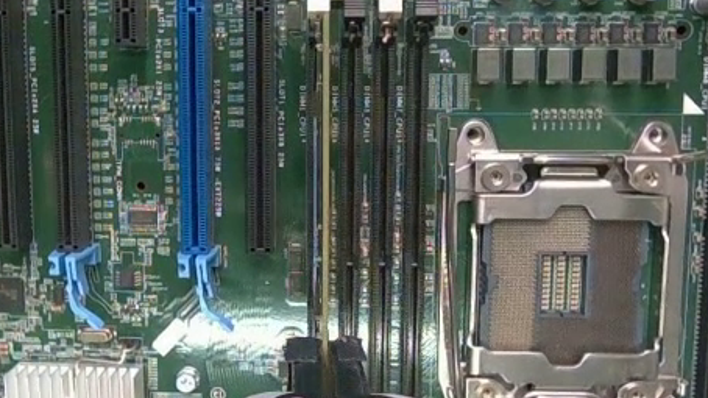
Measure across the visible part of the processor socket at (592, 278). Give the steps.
Real size ~ 7.6 cm
Edges: (441, 273), (683, 281)
Size in pixels = sqrt((683 - 441)**2 + (281 - 273)**2) = 242 px
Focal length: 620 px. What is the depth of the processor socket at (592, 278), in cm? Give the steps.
Depth = focal length * real size / size in pixels = 620 * 7.6 / 242 = 19.5 cm
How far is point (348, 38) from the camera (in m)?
0.185
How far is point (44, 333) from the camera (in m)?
0.208
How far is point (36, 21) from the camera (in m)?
0.198
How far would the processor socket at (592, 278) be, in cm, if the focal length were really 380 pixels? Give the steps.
Depth = focal length * real size / size in pixels = 380 * 7.6 / 242 = 11.9 cm
